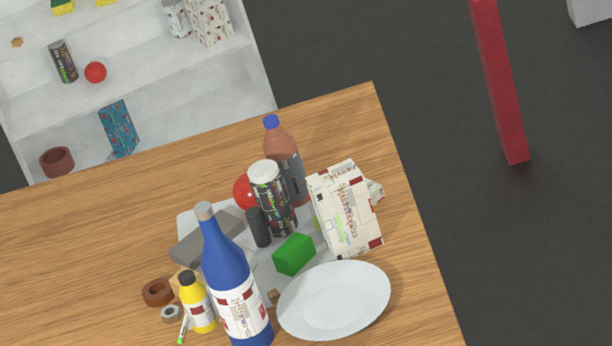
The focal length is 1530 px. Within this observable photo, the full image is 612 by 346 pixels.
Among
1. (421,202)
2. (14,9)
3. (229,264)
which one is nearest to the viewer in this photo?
(229,264)

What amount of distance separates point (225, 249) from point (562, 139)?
6.171 ft

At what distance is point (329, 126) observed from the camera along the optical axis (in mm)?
3099

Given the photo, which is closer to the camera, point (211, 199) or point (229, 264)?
point (229, 264)

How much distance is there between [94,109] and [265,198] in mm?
1741

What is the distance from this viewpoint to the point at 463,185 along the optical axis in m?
4.130

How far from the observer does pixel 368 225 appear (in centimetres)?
272.3

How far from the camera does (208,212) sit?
2466 mm

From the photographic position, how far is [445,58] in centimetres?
464.5

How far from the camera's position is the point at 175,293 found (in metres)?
2.786

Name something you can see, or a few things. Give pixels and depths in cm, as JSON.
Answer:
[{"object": "plate", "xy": [333, 300], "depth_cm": 266.7}, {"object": "cylinder", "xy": [258, 227], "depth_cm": 281.0}]

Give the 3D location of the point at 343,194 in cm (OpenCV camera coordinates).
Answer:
(6.6, 3.8, 267.1)

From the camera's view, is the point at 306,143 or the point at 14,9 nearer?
the point at 306,143

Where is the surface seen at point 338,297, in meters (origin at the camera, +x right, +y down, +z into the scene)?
(0.057, 0.217, 2.669)

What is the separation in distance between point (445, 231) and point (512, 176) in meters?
0.261

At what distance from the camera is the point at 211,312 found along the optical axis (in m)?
2.683

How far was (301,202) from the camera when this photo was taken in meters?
2.908

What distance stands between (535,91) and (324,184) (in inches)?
72.69
